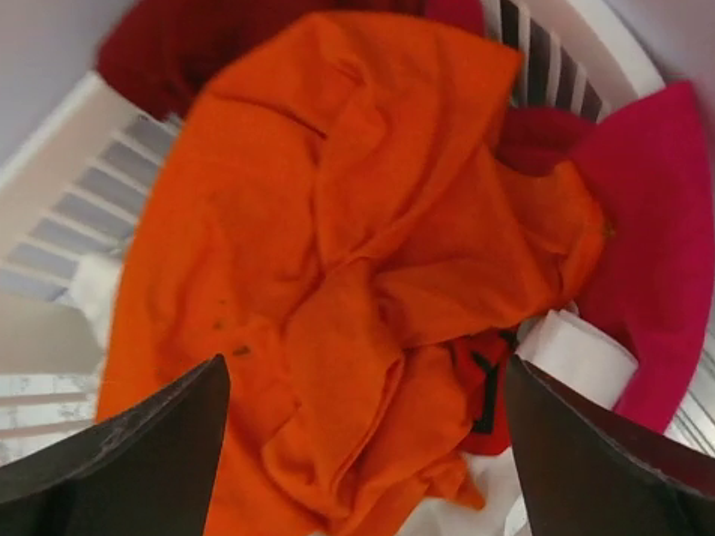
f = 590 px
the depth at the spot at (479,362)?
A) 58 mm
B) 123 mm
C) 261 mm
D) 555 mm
C)
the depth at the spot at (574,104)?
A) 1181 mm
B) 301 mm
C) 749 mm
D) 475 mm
B)
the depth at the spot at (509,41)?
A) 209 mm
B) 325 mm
B)
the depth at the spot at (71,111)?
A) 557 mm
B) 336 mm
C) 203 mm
B)
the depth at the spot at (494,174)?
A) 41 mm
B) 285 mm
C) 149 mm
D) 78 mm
B)
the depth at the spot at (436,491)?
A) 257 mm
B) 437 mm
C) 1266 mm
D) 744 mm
A)
